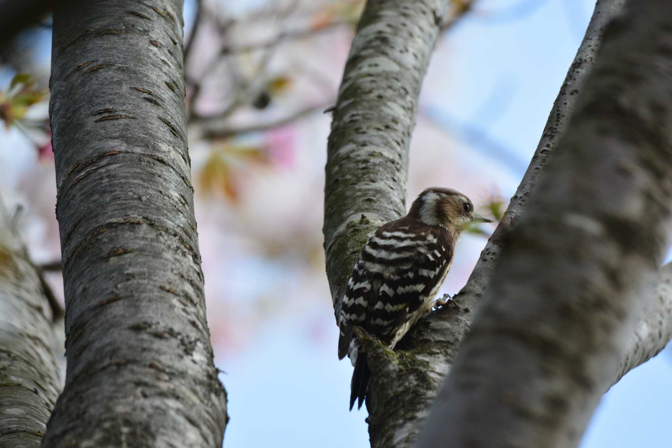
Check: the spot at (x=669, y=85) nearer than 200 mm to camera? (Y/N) N.
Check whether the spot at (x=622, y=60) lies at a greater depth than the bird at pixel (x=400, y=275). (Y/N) N.
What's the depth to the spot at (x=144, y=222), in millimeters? It's roughly 386 mm from the lens.
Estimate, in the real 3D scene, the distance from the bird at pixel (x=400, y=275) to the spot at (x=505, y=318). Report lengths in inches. Estimated: 9.6 in.
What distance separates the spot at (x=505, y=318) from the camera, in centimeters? The spot at (x=505, y=318) sits about 29.4 cm away.
